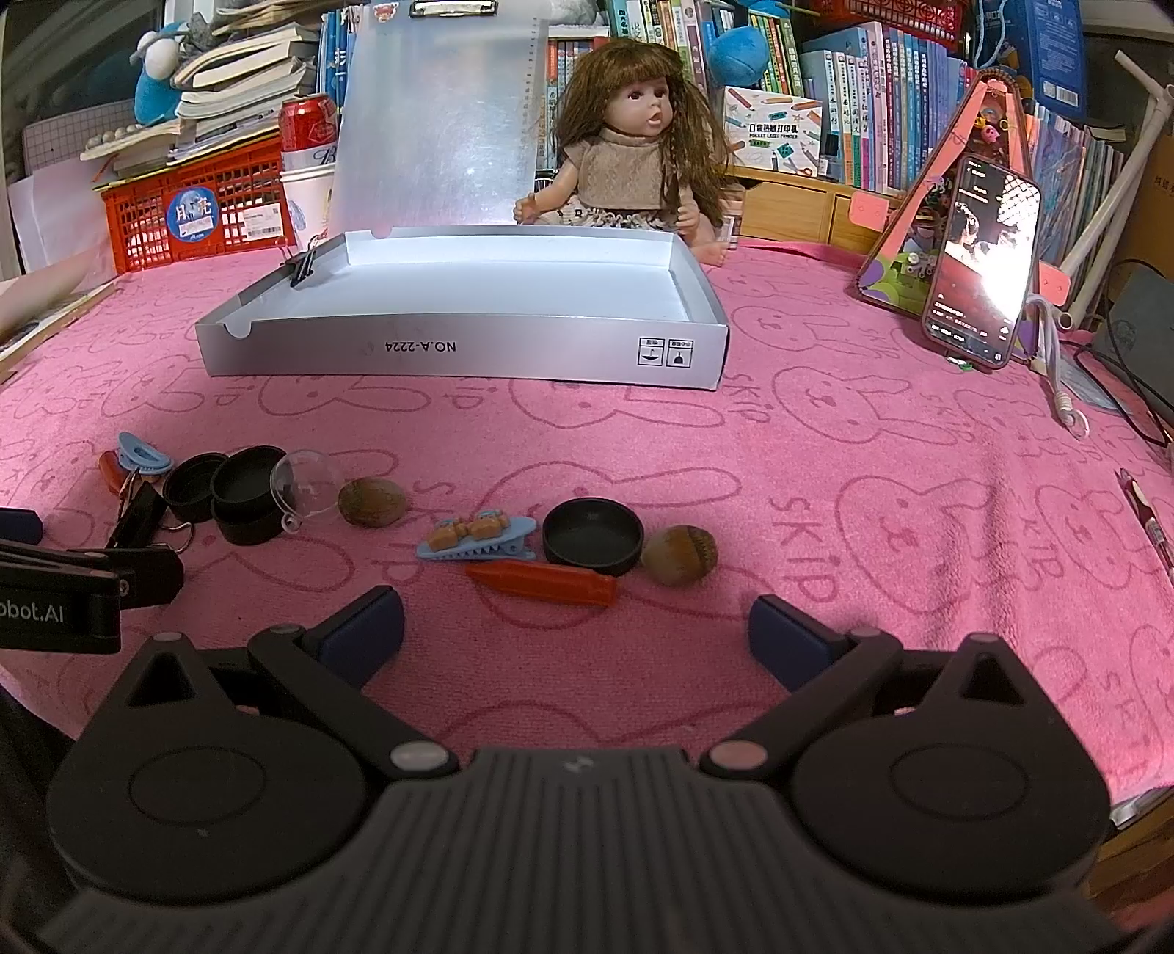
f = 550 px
(1) If this photo were mirrored left to right, would the part of the pink stand located at (876, 212) end up on the right half?
Solution: no
(2) If a background remover erased everything farther away than the nearer of the doll and the black lid, would the doll survive?
Solution: no
